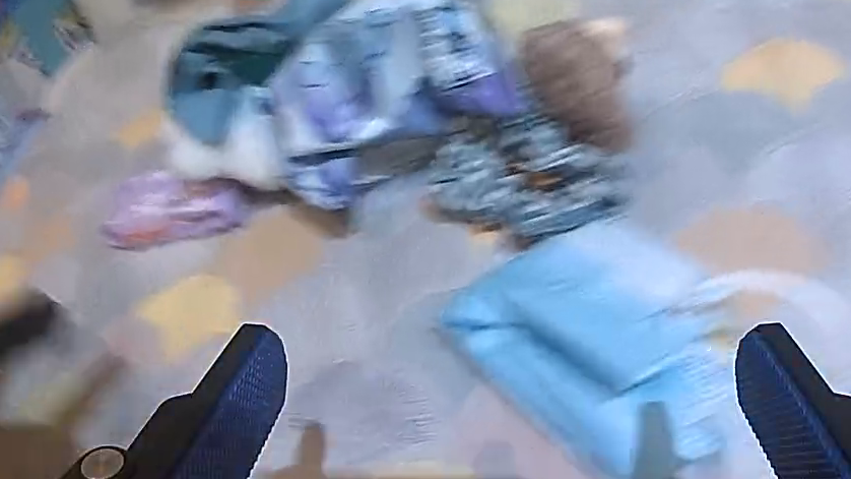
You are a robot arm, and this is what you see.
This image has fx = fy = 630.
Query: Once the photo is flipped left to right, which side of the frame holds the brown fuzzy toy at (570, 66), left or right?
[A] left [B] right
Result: A
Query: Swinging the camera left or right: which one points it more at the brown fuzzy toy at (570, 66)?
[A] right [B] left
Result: A
